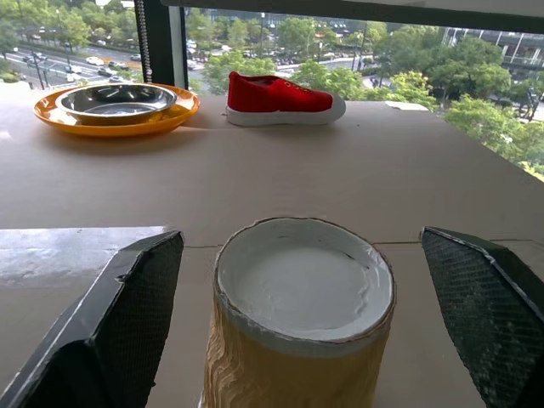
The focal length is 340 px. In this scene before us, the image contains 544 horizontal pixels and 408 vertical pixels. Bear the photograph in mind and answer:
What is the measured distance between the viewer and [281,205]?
0.28 m

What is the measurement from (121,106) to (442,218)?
0.41 m

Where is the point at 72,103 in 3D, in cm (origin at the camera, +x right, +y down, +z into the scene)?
(-24.9, -13.2, 43.5)

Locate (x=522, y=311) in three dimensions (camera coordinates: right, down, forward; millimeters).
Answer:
(48, 20, 62)

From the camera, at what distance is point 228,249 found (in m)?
0.10

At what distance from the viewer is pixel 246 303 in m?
0.08

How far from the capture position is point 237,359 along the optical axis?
0.294ft

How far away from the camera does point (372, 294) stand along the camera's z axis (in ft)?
0.31

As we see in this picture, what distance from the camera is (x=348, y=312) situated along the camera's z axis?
0.287ft

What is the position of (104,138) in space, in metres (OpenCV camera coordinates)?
(-0.181, -0.075, 0.381)

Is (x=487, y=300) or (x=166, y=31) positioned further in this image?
(x=166, y=31)

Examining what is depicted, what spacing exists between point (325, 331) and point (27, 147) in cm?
38.8

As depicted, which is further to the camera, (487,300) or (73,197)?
(73,197)

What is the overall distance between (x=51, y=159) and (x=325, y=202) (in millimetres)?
267

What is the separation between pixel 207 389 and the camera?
0.10 m

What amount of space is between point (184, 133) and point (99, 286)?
35.8 centimetres

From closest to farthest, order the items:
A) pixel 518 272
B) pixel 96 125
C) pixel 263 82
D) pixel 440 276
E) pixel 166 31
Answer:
pixel 518 272, pixel 440 276, pixel 96 125, pixel 263 82, pixel 166 31

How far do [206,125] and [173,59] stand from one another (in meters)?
0.38

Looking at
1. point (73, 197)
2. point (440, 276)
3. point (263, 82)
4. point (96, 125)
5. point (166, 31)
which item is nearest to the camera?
point (440, 276)

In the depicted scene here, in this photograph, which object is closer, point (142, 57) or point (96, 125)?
point (96, 125)

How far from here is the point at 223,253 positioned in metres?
0.10

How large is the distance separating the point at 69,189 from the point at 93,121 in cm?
13.2

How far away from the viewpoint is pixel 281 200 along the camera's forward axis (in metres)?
0.28
